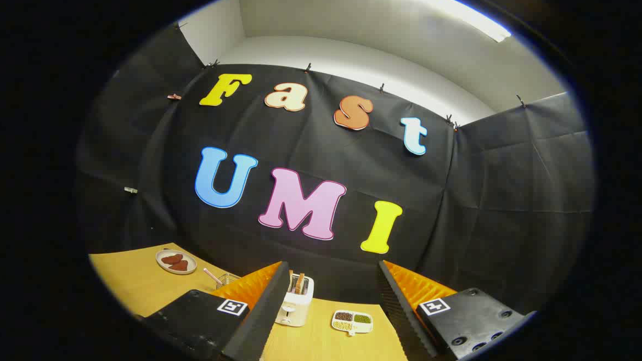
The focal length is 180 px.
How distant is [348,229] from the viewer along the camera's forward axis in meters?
0.78

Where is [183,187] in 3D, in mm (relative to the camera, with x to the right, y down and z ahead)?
(-758, 28, 775)

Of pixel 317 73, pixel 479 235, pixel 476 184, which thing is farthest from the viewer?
pixel 317 73

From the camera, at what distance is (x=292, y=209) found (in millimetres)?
783

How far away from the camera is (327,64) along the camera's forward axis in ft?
3.68

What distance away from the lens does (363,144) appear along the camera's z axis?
34.40 inches

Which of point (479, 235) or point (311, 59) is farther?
point (311, 59)

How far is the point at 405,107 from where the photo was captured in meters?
0.94

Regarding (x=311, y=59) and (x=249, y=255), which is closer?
(x=249, y=255)

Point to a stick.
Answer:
(210, 275)

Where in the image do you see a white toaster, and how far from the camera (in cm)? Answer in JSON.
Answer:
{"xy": [295, 304], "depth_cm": 38.4}

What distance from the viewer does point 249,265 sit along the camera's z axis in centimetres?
72.4

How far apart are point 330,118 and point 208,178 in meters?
0.72

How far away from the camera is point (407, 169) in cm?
85.9

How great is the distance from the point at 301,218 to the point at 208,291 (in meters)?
0.55

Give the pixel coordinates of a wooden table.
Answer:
(133, 276)

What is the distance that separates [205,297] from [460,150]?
125.2 centimetres

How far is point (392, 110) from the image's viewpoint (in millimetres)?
932

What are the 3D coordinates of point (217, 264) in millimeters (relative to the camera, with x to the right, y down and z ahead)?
(-549, 481, 716)

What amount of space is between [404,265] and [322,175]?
0.68m
